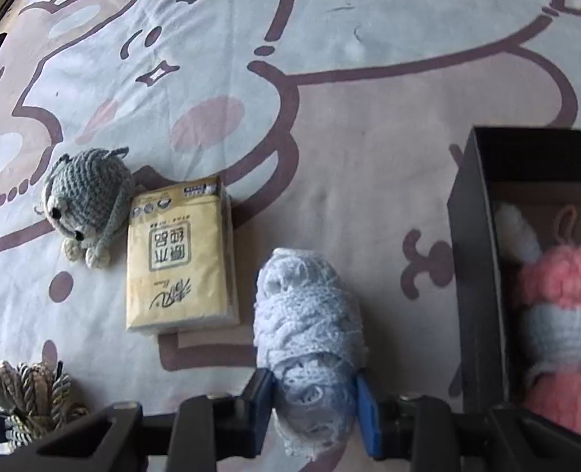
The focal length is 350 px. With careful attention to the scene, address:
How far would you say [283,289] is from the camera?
14.3 cm

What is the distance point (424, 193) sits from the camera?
19.4 centimetres

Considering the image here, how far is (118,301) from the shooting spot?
191mm

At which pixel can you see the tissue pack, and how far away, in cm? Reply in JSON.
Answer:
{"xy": [178, 257], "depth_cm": 17.1}

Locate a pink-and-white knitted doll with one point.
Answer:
(570,329)

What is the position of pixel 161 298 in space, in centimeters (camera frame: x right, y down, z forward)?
(-6.3, 2.9, 16.6)

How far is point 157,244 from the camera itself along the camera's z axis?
175 mm

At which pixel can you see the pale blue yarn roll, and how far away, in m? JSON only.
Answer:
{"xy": [309, 317], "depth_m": 0.132}

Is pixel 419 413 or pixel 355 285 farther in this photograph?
pixel 355 285

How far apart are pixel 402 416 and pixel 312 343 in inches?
1.75

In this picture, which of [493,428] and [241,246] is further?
[241,246]

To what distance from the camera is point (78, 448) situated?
7.0cm

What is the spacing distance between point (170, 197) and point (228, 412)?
0.122 metres

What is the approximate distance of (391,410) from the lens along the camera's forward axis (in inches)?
3.70

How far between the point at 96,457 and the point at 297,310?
0.090 metres

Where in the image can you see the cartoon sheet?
[366,19]

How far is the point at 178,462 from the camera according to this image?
0.208 ft

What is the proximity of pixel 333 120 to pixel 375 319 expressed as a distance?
4.75 inches

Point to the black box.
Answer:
[475,277]

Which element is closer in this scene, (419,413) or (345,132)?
(419,413)

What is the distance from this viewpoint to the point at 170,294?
16.5cm

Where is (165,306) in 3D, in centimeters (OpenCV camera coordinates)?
(-6.1, 3.3, 16.4)
